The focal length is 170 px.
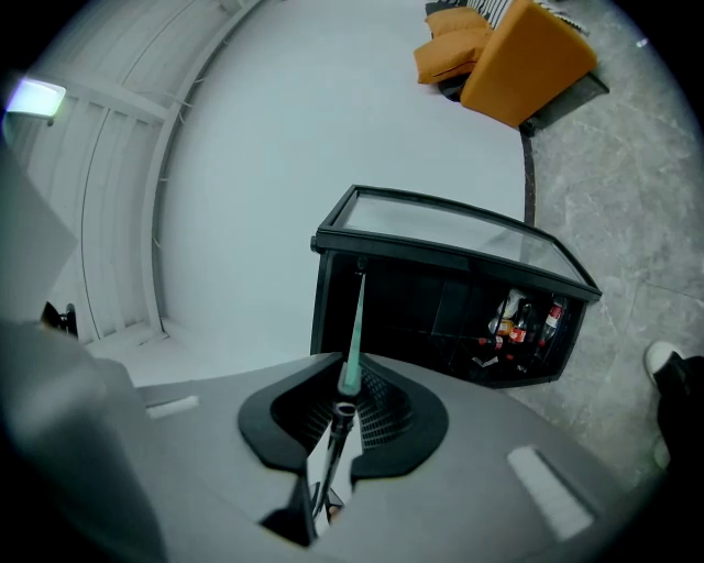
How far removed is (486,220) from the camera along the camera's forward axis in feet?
1.75

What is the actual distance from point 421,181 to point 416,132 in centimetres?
27.0

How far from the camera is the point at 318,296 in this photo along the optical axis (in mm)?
431

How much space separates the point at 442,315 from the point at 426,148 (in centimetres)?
78.2

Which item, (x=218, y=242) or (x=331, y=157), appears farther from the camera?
(x=218, y=242)

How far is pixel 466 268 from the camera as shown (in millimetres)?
324

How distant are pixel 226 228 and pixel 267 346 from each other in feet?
2.58

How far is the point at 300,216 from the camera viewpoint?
78.8cm

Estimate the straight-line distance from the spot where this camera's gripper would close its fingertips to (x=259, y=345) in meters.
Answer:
1.11

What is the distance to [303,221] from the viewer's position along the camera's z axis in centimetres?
79.2

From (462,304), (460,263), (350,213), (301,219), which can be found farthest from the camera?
(301,219)

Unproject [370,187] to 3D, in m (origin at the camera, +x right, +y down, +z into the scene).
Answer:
(0.074, -0.349, 0.601)

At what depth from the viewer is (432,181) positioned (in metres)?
0.67

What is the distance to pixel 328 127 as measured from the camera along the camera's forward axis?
684mm

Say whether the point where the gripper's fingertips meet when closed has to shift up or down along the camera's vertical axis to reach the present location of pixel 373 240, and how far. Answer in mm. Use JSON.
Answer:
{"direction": "up", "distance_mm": 129}

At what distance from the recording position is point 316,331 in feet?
1.45

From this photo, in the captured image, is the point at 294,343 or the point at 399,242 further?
the point at 294,343

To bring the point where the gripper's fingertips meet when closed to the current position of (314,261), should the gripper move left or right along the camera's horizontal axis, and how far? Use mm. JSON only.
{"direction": "left", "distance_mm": 179}

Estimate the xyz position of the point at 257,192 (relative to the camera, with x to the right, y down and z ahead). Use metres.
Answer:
(-0.518, -0.468, 0.798)

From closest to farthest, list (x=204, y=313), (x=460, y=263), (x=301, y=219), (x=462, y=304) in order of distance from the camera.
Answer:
1. (x=460, y=263)
2. (x=462, y=304)
3. (x=301, y=219)
4. (x=204, y=313)

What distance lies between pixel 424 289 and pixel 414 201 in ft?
1.17

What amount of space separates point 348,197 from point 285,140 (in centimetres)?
64.0

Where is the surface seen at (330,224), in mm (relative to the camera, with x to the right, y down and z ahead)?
(-47, -119, 368)

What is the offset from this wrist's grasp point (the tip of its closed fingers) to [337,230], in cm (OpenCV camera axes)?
(-2.3, -15.2, 23.7)

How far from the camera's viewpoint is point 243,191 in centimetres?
80.8

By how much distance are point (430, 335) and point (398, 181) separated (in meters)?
0.71

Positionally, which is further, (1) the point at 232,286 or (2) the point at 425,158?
(1) the point at 232,286
